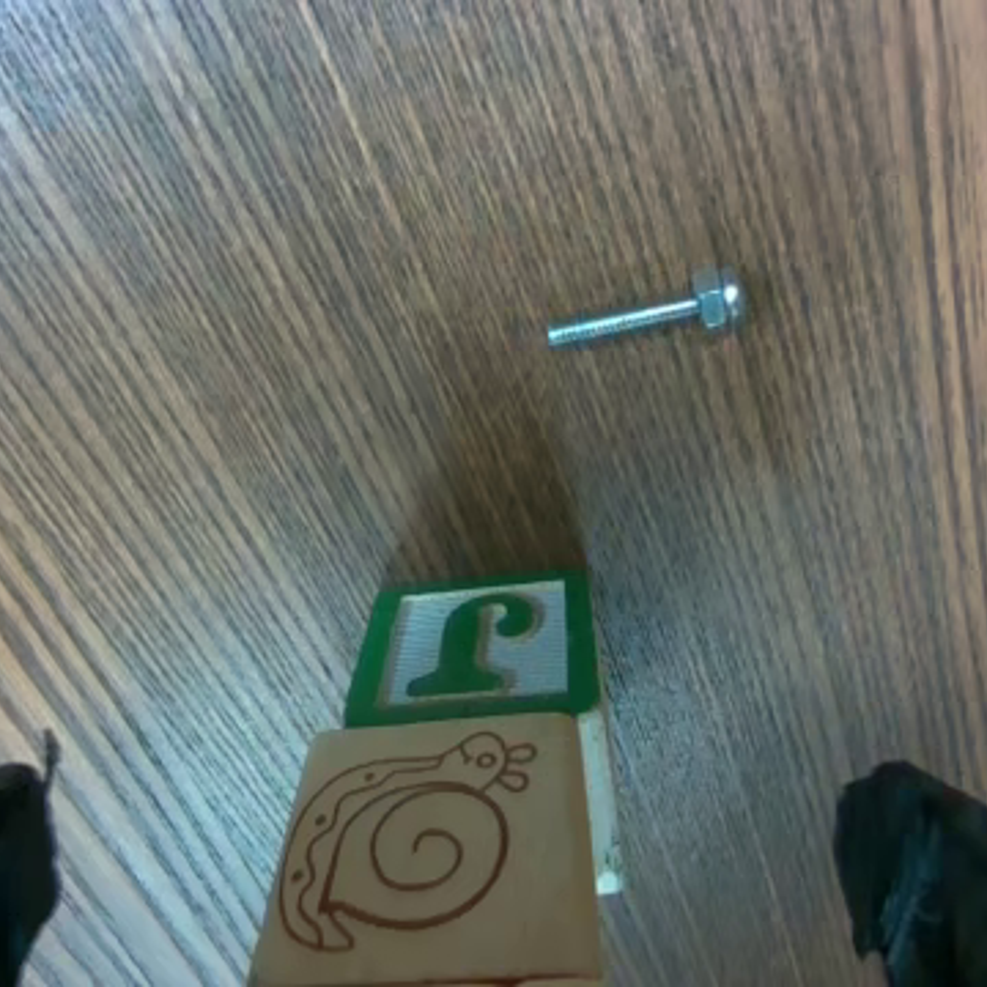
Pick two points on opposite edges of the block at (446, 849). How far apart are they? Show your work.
Physical size ≈ 2.9 cm
Edges: (285, 851), (589, 848)
Size in the image = sqrt((589 - 285)^2 + (851 - 848)^2) = 304 px
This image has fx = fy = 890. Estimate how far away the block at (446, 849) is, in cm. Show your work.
Depth = focal length * physical size / size in the image = 890 * 2.9 / 304 = 8.5 cm
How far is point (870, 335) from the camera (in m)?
0.107
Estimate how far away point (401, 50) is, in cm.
9.5
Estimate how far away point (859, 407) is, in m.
0.111
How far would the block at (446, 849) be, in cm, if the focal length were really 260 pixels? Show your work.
Depth = focal length * physical size / size in the image = 260 * 2.9 / 304 = 2.5 cm
